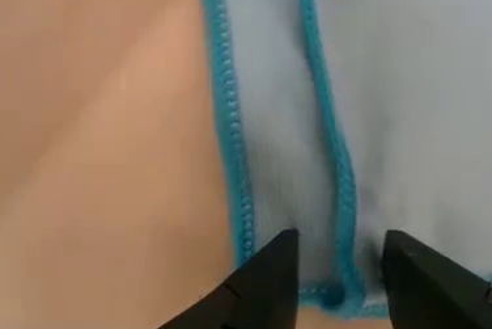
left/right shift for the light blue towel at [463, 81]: Right 37 millimetres.
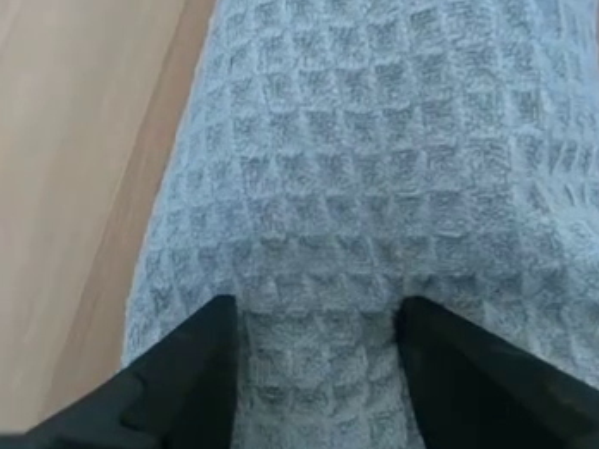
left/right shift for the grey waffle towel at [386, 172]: Right 14 millimetres.
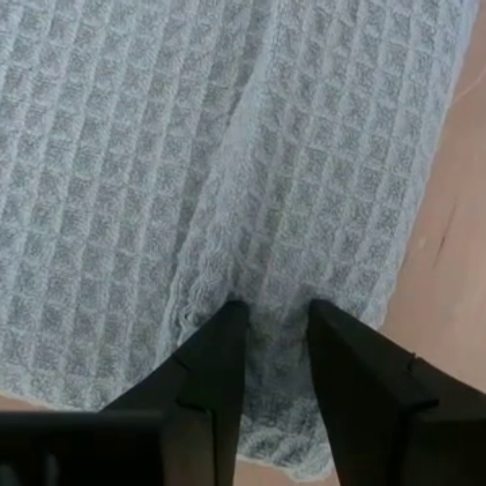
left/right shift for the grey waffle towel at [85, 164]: Left 46 millimetres.
